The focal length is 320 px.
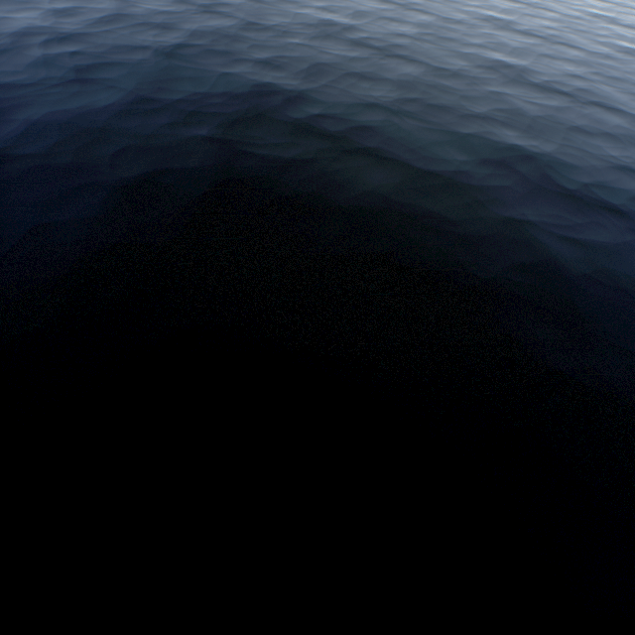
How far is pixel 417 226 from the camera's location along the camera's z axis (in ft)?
58.5

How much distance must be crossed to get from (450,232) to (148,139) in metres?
19.1

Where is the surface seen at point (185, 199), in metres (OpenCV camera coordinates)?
(-7.03, -6.24, 16.84)

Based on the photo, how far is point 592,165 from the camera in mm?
24328

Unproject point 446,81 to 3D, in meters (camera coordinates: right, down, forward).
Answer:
(12.46, -22.68, 30.56)

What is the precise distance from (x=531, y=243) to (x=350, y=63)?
2503 centimetres

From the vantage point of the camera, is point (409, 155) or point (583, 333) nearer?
point (583, 333)

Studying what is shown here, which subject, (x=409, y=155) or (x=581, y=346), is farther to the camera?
(x=409, y=155)

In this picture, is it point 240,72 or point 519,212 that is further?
point 240,72

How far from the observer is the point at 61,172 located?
1698cm

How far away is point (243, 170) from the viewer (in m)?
18.9

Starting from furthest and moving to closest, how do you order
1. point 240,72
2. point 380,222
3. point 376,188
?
point 240,72 > point 376,188 > point 380,222

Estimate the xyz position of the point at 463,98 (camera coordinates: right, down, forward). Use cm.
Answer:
(1324, -1980, 2873)

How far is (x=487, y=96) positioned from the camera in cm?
2962

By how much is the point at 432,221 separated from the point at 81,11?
128ft

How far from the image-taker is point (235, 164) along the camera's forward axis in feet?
62.8

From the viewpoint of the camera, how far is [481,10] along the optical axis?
4850cm

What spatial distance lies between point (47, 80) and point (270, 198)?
1946 cm

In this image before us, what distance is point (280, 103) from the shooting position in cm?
2411

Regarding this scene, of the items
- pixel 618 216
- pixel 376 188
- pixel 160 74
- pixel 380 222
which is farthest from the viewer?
pixel 160 74

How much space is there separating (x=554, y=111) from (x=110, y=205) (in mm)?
37558

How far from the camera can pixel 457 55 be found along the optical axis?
35438 mm

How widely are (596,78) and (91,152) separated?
2031 inches
